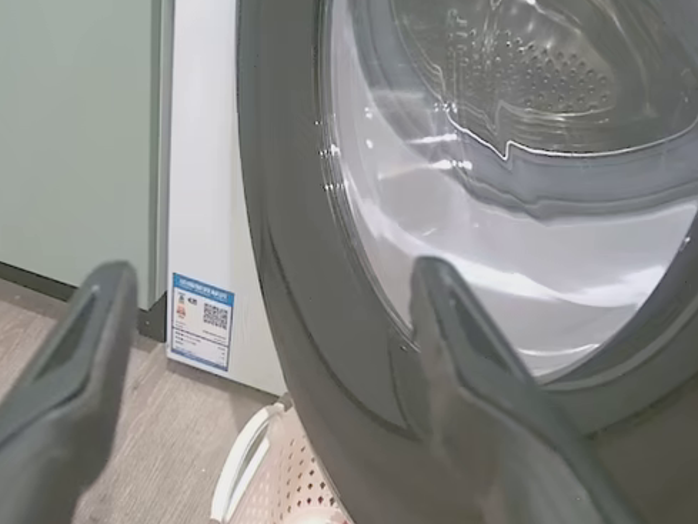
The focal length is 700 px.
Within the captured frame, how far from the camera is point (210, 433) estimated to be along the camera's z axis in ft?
2.415

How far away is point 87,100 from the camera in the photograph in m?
0.603

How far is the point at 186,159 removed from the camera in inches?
24.01

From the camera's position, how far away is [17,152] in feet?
2.175

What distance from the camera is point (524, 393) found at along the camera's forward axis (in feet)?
0.269

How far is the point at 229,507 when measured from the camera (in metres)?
0.509

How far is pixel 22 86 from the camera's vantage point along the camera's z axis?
614 millimetres

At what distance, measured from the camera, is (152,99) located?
0.583 m

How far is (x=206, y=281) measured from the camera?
27.18 inches
